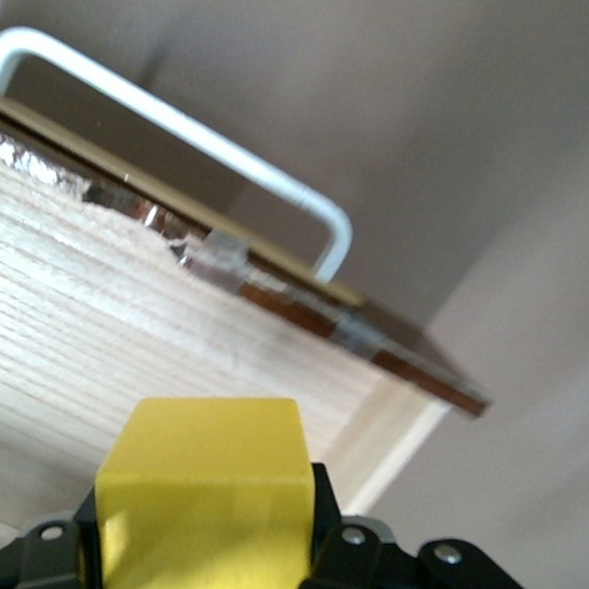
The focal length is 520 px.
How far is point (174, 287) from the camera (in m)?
0.27
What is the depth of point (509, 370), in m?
0.41
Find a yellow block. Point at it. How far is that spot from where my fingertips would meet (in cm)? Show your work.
Where the fingertips would meet: at (219, 490), depth ≈ 16.4 cm
Yellow block: at (206, 488), depth ≈ 11.5 cm
Forward = object depth − fingertip depth = 11.5 − 16.4 = -4.9 cm
Right of the fingertips ≈ 0.0 cm
Down from the fingertips ≈ -1.8 cm
Straight-line distance = √(forward² + right² + down²) = √((-4.9)² + 0.0² + (-1.8)²) = 5.2 cm
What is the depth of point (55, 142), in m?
0.20
